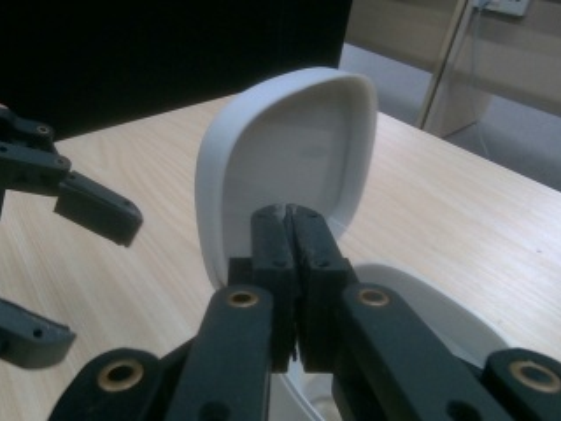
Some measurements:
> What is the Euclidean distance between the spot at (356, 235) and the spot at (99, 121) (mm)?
658
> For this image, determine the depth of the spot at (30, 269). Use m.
0.269
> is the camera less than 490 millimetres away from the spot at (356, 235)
Yes
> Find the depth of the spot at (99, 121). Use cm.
77.0
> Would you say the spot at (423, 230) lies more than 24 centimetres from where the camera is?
Yes
